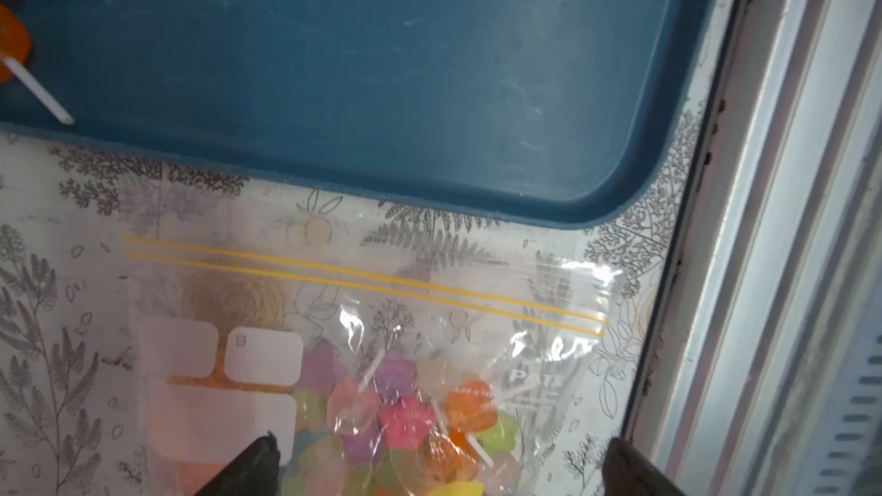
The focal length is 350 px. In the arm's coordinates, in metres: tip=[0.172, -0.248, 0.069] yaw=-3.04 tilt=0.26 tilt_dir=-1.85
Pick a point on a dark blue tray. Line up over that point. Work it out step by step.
Dark blue tray: pixel (455, 65)
Spot straight below the gripper: (432, 344)
Offset right in the image ~ 0.009 m
Offset up in the image ~ 0.103 m
Image right, in the arm's axes = (cos(yaw), sin(yaw)) = (cos(-3.04), sin(-3.04)) = (-0.995, -0.101)
Image up, in the arm's axes = (-sin(yaw), cos(yaw)) = (0.101, -0.995)
Move = offset right * image right + offset up * image up = 0.009 * (-0.995, -0.101) + 0.103 * (0.101, -0.995) = (0.001, -0.103) m
Target = tip + move = (0.172, -0.248) + (0.001, -0.103) = (0.173, -0.351) m
Distance to move = sqrt(0.001**2 + (-0.103)**2) = 0.103 m
Lined up before the move (within 0.02 m)? 0.103 >= 0.02, so no
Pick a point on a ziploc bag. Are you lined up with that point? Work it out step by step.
Ziploc bag: pixel (406, 381)
Spot straight below the gripper: (432, 344)
Offset right in the image ~ -0.011 m
Offset up in the image ~ -0.014 m
Image right, in the arm's axes = (cos(yaw), sin(yaw)) = (cos(-3.04), sin(-3.04)) = (-0.995, -0.101)
Image up, in the arm's axes = (-sin(yaw), cos(yaw)) = (0.101, -0.995)
Move = offset right * image right + offset up * image up = -0.011 * (-0.995, -0.101) + (-0.014) * (0.101, -0.995) = (0.010, 0.015) m
Target = tip + move = (0.172, -0.248) + (0.010, 0.015) = (0.182, -0.233) m
Distance to move = sqrt(0.010**2 + 0.015**2) = 0.018 m
Lined up (within 0.02 m)? 0.018 < 0.02, so yes
